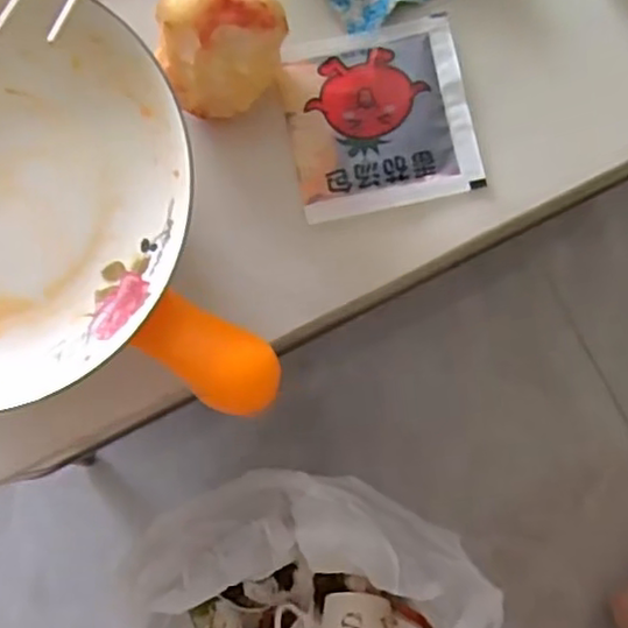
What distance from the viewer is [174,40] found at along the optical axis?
33.8cm

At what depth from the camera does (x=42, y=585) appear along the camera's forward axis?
77.3 cm

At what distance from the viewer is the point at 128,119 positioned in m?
0.323

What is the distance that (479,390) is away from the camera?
836 mm

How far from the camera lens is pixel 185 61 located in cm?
34.1

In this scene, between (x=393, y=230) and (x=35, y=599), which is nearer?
(x=393, y=230)

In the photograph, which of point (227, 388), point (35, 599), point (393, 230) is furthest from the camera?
point (35, 599)

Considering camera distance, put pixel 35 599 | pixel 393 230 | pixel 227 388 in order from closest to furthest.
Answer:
pixel 227 388 < pixel 393 230 < pixel 35 599

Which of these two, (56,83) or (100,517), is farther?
(100,517)

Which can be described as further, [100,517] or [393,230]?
[100,517]

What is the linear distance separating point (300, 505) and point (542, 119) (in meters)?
0.290

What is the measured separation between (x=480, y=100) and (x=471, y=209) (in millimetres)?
54

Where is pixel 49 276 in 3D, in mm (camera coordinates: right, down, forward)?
(-110, -15, 323)

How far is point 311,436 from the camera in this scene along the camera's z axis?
0.822 meters

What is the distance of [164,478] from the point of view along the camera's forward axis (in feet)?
2.642

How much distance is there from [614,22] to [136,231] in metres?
0.262

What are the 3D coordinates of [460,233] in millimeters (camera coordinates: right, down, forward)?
(71, -39, 383)

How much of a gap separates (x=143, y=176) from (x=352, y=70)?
0.410ft

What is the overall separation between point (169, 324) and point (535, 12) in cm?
24.7

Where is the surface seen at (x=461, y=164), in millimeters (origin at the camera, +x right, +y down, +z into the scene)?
(72, -72, 384)

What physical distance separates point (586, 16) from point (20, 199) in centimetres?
28.9

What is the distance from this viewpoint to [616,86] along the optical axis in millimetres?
393

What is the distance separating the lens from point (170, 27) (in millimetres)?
335
